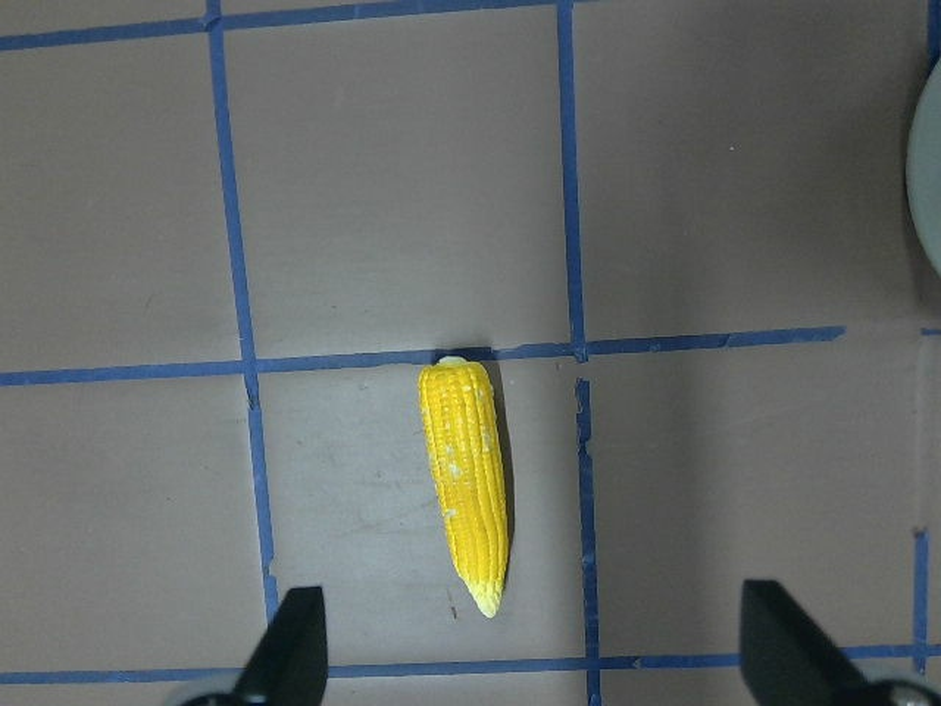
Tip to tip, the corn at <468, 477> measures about 18.6 centimetres.
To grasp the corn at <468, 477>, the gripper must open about 4.7 centimetres.
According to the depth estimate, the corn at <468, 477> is 45.5 centimetres from the camera.
